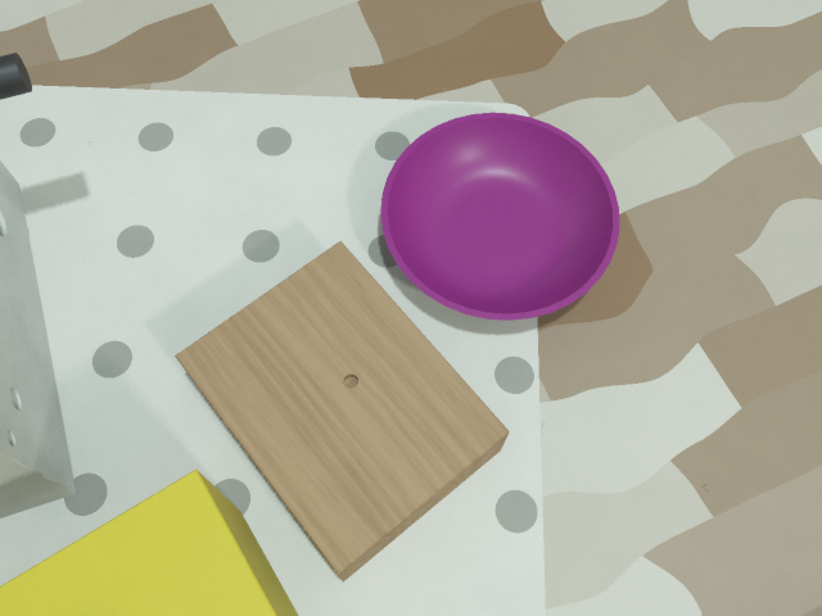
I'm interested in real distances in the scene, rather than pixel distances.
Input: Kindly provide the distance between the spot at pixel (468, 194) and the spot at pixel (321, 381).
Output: approx. 12.1 cm
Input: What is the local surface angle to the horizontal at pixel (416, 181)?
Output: approx. 46°
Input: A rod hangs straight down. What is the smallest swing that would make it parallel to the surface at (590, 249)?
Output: approx. 43°
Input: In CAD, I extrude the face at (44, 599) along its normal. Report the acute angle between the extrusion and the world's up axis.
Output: approx. 0°
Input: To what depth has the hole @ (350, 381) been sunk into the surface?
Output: approx. 0.4 cm
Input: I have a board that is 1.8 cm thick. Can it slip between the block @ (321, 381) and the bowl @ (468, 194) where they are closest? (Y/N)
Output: N
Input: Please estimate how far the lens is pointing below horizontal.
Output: approx. 66°
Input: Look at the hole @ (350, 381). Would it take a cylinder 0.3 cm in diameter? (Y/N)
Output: Y
